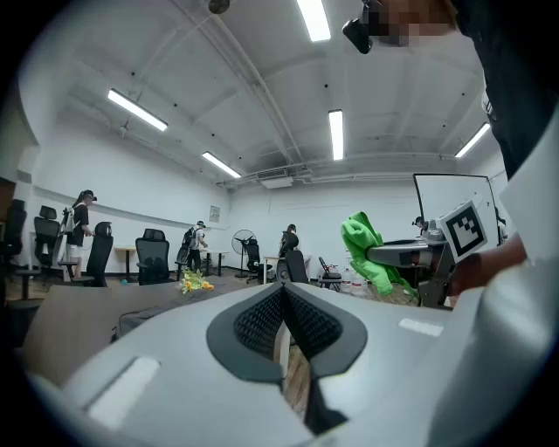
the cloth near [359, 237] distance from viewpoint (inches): 7
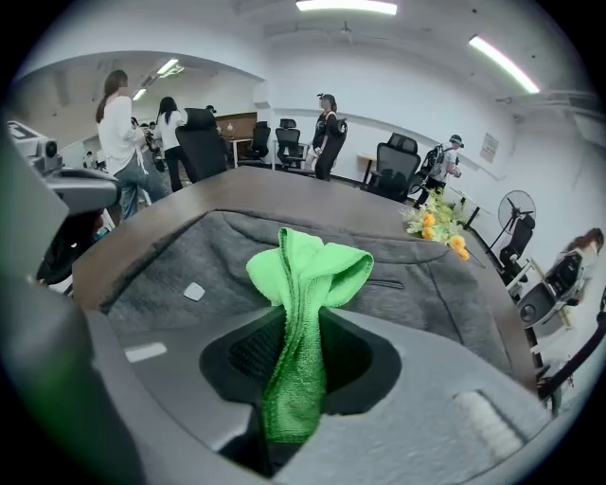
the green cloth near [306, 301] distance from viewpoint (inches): 3
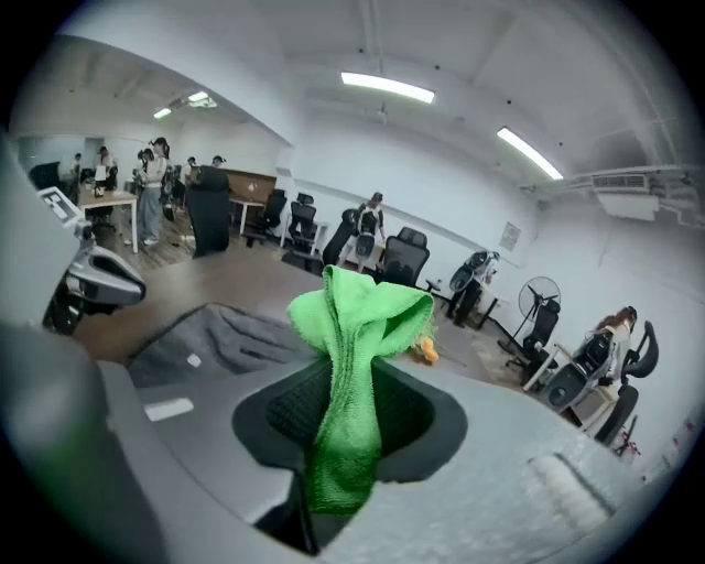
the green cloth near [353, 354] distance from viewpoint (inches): 3
